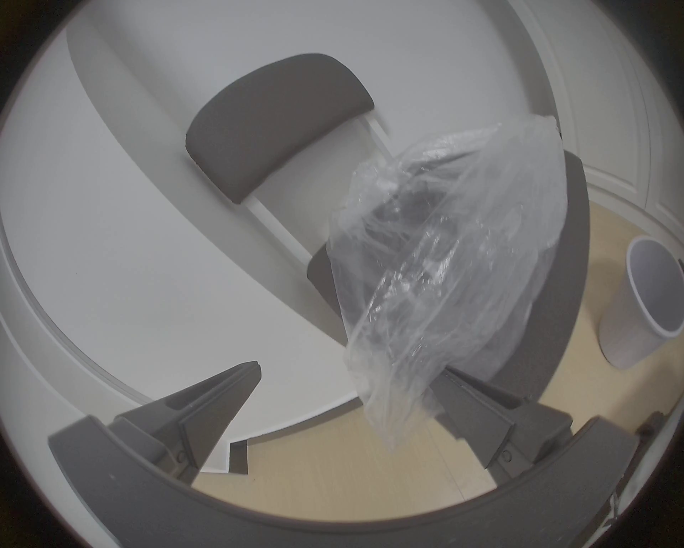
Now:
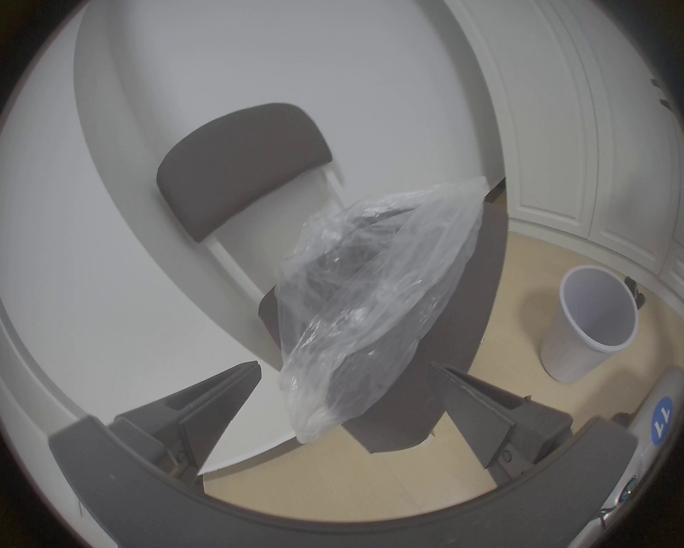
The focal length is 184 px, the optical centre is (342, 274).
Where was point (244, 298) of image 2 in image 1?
[291, 260]
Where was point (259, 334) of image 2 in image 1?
[309, 297]
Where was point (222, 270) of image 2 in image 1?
[266, 232]
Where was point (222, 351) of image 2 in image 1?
[271, 317]
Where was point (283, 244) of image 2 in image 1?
[327, 203]
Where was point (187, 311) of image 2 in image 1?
[230, 275]
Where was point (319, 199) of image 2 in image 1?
[363, 151]
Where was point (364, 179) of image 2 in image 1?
[411, 128]
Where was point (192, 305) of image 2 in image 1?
[236, 267]
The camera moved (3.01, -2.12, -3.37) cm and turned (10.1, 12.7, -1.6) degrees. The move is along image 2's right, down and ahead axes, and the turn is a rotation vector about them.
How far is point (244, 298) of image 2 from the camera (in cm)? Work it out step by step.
Same point in image 1: (291, 260)
Lens distortion: too large to triangulate
Depth by eye ≈ 37.1 cm
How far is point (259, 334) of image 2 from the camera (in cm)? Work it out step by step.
Same point in image 1: (309, 297)
Lens distortion: small
Without the rotation = (309, 297) rotated by (-10.1, -12.7, 1.6) degrees = (261, 332)
Disparity in x = 261 - 259 = 2 px, too small to triangulate
Depth by eye ≈ 34.7 cm
